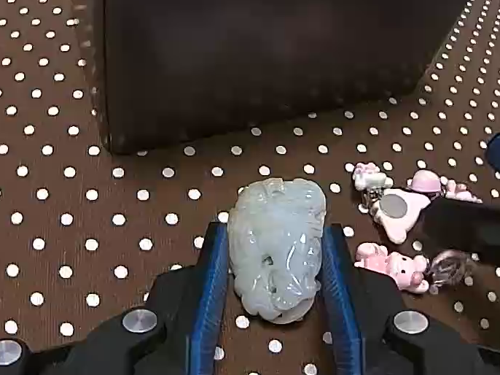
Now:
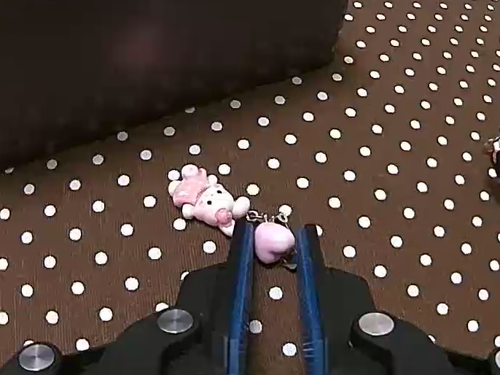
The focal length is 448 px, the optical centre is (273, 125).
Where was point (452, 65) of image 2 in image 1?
[498, 101]
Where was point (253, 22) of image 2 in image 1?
[379, 44]
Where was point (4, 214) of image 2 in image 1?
[134, 195]
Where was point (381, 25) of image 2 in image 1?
[442, 63]
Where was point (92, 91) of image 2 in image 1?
[244, 84]
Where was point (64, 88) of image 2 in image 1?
[224, 77]
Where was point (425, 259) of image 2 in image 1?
hidden
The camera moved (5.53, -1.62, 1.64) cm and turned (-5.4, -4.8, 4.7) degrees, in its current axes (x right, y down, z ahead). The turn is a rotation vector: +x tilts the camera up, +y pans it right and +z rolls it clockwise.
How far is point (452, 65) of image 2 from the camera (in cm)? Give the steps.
Match in image 1: (498, 101)
Lens distortion: too large to triangulate
Depth: about 18.7 cm
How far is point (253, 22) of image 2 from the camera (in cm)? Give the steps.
Match in image 1: (379, 44)
Lens distortion: small
Without the rotation = (379, 44) rotated by (5.4, 4.8, -4.7) degrees = (413, -13)
Disparity in x = 413 - 253 = 160 px
Pixels from centre = 413 - 273 = 140 px
Depth = (focal length * move right - pixels from centre * move ahead) / disparity = (448 * 5.53 - 140 * 1.64) / 160 = (2477.44 - 229.6) / 160 = 2247.84 / 160 = 14.0 cm
